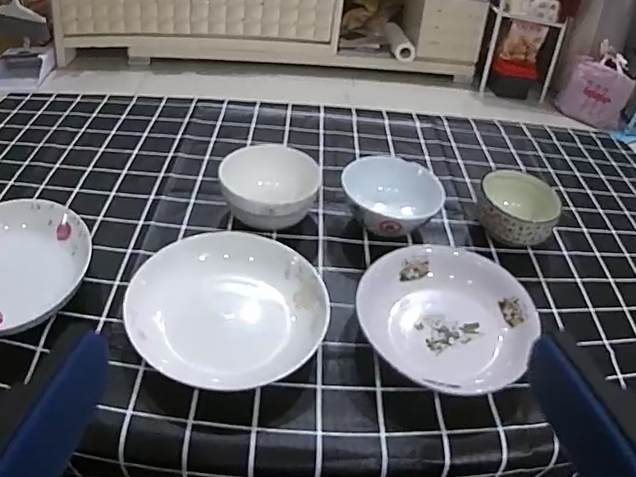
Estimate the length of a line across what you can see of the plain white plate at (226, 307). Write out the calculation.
Physical span ≈ 18.4 cm
Opposite edges: (122, 311), (329, 311)
Span in the image = 329 - 122 = 207 px
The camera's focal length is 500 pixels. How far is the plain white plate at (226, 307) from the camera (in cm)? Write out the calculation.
Distance from the camera = focal length * physical span / span in the image = 500 * 18.4 / 207 = 44.4 cm
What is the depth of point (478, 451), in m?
0.353
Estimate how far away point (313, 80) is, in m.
1.919
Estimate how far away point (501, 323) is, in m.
0.461
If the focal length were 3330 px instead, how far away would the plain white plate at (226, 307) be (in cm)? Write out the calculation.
Distance from the camera = focal length * physical span / span in the image = 3330 * 18.4 / 207 = 296.0 cm
